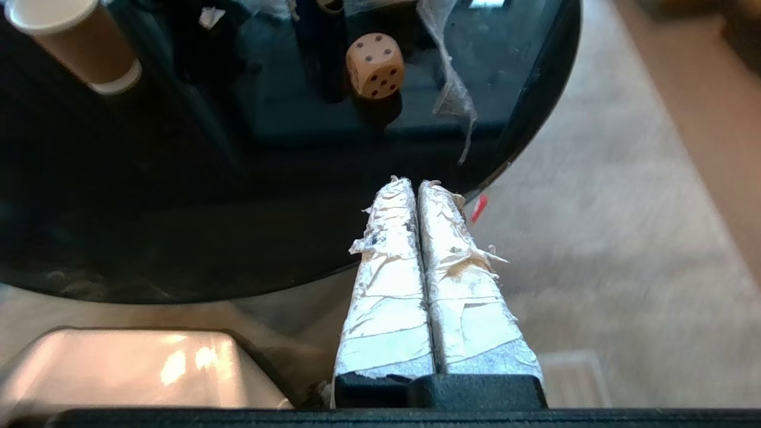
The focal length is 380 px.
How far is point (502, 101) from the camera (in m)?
0.439
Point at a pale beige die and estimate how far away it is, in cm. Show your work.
Pixel: (373, 54)
Endpoints: (367, 34), (384, 97)
Size in the image = sqrt((384 - 367)^2 + (97 - 34)^2) = 65 px
Actual size: about 6.8 cm
Distance from the camera = focal length * actual size / size in the image = 380 * 6.8 / 65 = 39.8 cm
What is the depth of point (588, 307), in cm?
76.7
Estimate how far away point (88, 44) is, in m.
0.397
